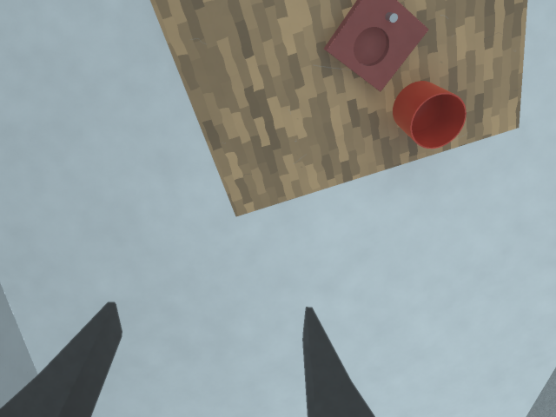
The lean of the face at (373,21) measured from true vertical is 90°.
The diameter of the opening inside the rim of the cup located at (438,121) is 5.6 cm.
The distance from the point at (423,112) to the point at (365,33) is 11.2 cm.
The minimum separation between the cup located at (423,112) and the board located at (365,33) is 2.4 cm.
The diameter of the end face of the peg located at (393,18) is 0.8 cm.
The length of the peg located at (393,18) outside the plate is 1.1 cm.
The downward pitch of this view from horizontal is 57°.
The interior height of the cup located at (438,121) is 4.4 cm.
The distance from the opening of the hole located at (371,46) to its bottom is 0.8 cm.
